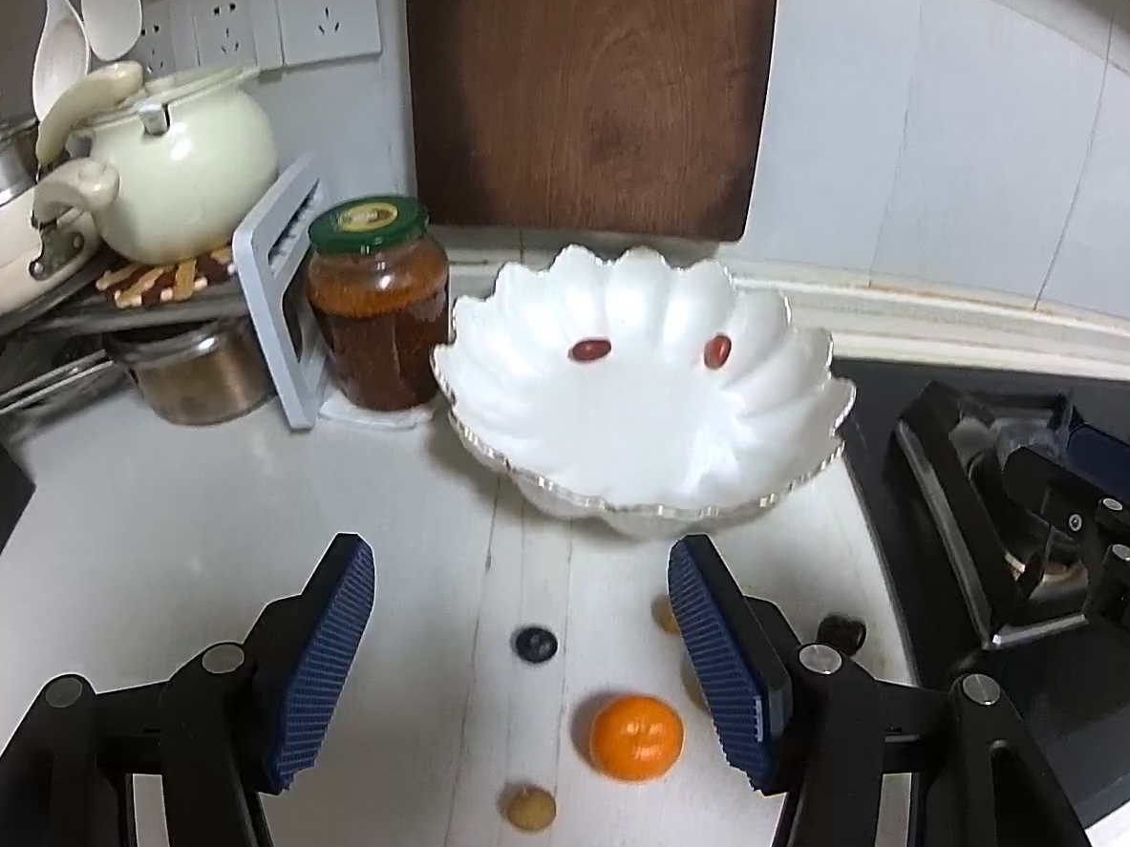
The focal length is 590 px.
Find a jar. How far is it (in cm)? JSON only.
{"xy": [380, 305], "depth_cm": 37.1}
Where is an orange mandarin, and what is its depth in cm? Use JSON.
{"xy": [637, 733], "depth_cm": 22.8}
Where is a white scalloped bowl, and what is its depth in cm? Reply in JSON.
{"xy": [765, 413], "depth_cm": 41.2}
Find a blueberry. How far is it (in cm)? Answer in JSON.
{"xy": [534, 645], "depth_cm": 28.8}
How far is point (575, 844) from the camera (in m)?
0.215
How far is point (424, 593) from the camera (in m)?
0.326
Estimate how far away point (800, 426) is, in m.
0.376
